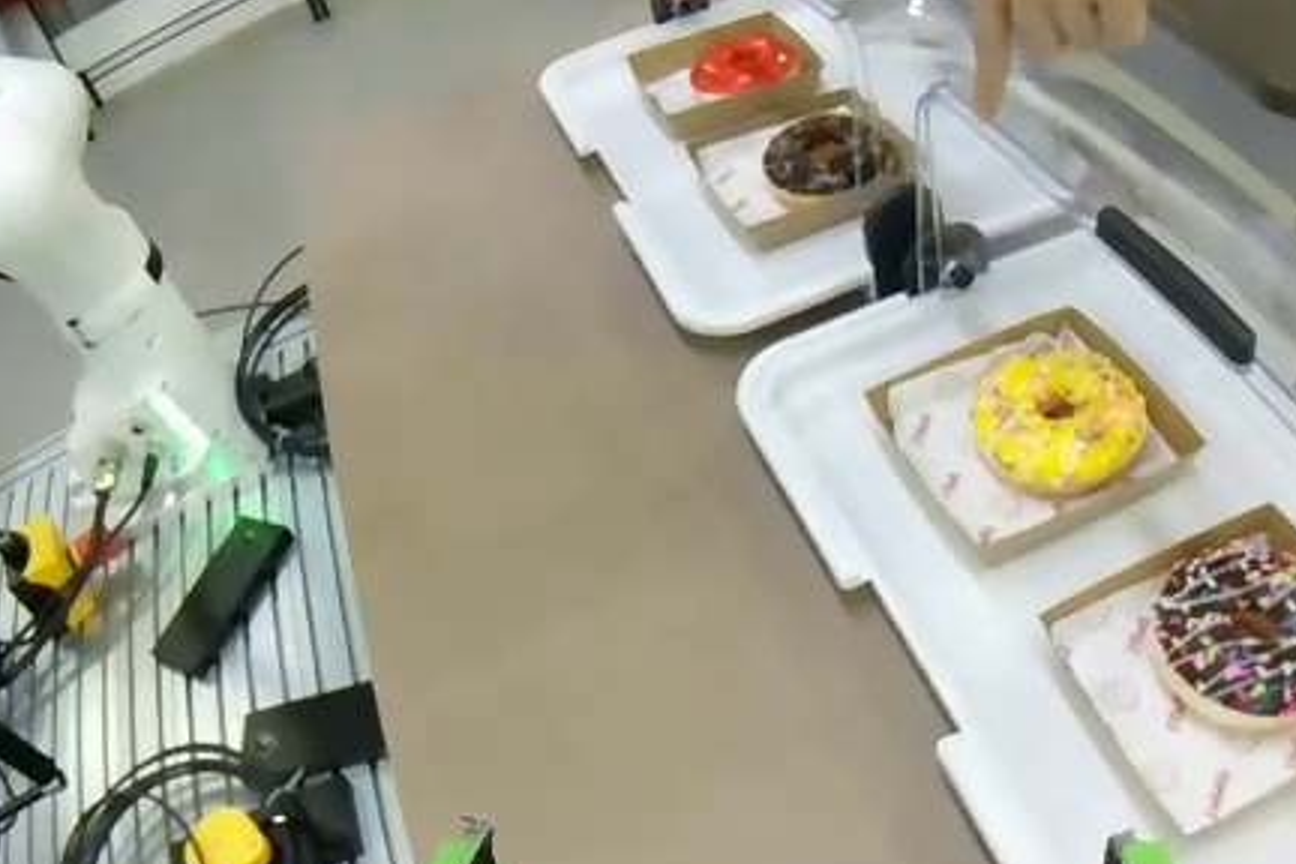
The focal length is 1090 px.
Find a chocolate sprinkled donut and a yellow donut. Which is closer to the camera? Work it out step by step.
Chocolate sprinkled donut: at (1249, 628), depth ≈ 46.3 cm
Yellow donut: at (1060, 421), depth ≈ 55.5 cm
Comparison: 46.3 < 55.5
Answer: chocolate sprinkled donut
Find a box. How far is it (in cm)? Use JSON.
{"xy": [1015, 523], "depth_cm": 56.3}
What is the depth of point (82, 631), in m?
0.86
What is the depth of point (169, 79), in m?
3.51
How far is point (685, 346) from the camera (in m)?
0.70
